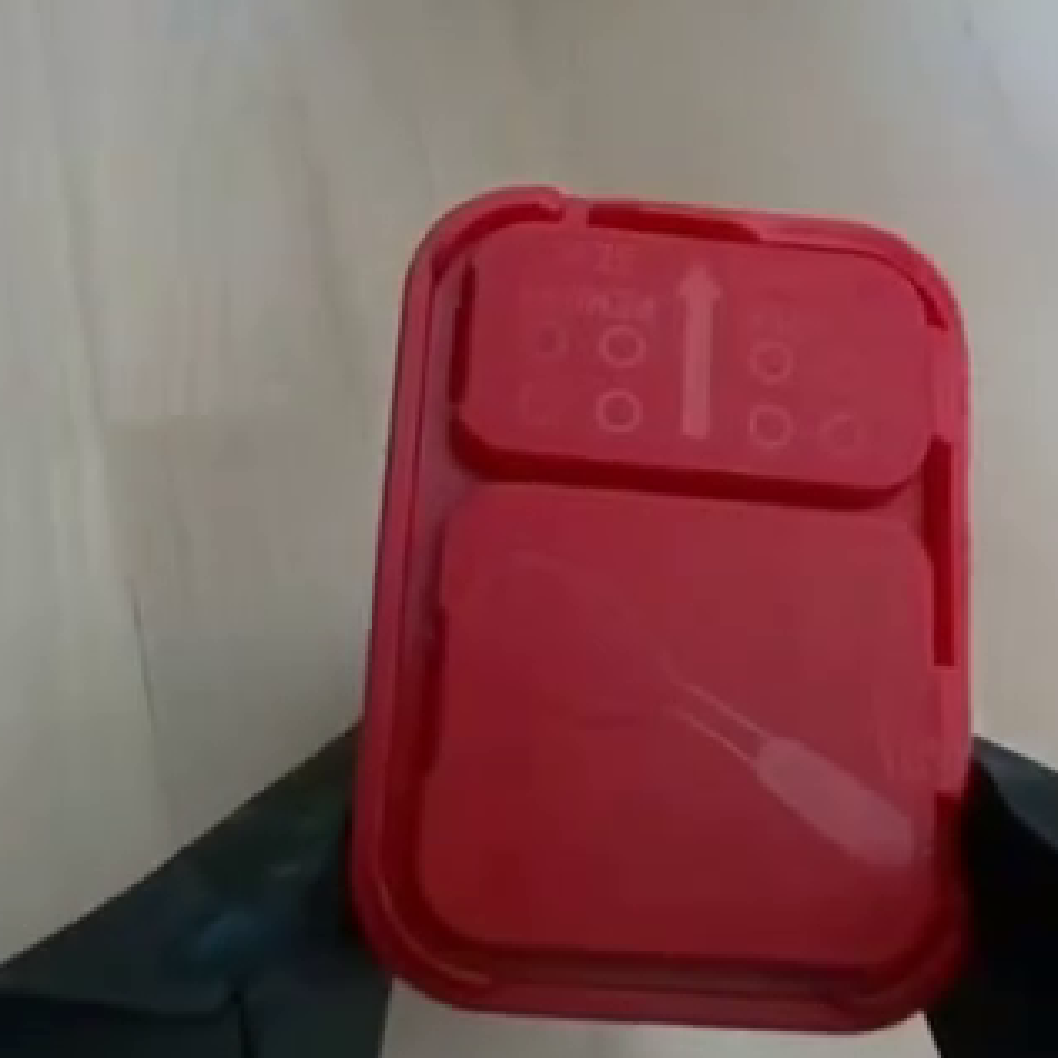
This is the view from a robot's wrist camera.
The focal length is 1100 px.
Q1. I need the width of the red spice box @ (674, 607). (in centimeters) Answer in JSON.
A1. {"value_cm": 4.5}

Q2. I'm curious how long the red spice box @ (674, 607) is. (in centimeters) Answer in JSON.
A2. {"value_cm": 6.3}

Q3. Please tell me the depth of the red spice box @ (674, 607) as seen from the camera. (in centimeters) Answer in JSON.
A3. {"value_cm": 8.0}

